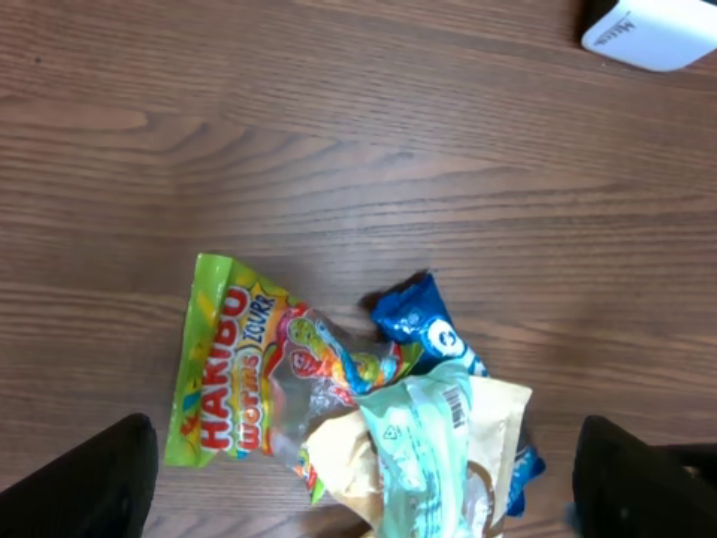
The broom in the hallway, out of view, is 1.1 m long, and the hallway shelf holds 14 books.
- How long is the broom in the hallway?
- 1.1 m
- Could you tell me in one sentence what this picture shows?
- A green and yellow Haribo worms bag, a shiny blue packet, and teal and cream wrappers lie in a pile on a brown wood-grain surface, with dark gripper fingers at the lower edges and part of a white object at the top right.
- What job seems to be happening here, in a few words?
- Picking up packets or wrappers
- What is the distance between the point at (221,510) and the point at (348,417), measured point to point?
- About 13.8cm
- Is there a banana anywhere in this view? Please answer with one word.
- No
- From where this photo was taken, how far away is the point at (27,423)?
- About 33.3cm
